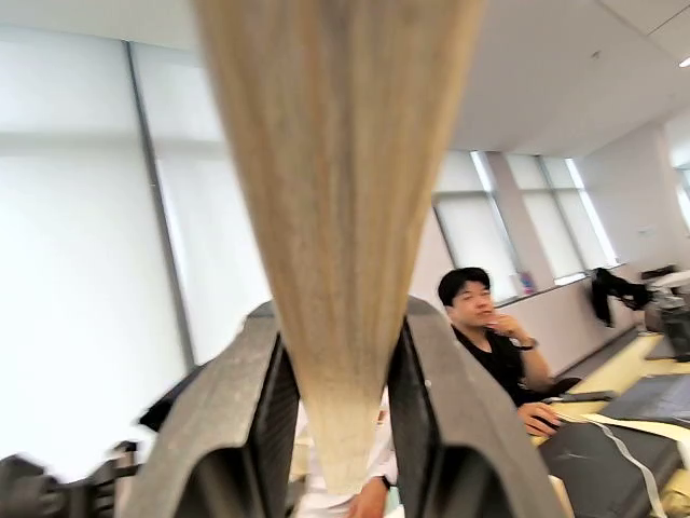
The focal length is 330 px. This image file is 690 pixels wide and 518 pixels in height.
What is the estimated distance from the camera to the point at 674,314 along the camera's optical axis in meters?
0.977

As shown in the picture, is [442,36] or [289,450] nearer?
[442,36]

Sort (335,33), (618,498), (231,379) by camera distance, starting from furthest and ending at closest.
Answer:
(618,498) → (231,379) → (335,33)

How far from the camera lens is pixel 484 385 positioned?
6.1 cm

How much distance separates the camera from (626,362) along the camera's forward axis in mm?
1117

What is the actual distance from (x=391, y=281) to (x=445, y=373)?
0.070 feet

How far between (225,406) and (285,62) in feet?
0.172

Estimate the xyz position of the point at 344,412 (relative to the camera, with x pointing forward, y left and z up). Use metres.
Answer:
(0.087, 0.000, -0.036)

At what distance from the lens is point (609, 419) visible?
754 mm

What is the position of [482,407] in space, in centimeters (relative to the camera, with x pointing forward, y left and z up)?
(5.7, -2.4, -2.2)

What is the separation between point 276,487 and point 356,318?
0.037m

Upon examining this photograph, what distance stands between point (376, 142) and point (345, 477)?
129 millimetres

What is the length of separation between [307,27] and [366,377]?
2.48 inches

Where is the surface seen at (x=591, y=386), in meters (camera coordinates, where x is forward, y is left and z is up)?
(1.006, -0.757, -0.332)

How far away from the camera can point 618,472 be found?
556 mm

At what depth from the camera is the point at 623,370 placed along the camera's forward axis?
1048mm

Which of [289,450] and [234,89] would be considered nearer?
[234,89]

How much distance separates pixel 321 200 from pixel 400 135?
13 mm

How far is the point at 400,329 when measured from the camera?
0.070 meters

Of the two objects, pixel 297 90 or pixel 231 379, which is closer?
pixel 297 90

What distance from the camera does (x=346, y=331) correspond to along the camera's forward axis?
0.062 m

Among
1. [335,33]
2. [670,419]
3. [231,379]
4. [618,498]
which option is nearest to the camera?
[335,33]

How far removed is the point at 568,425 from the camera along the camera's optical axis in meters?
0.781
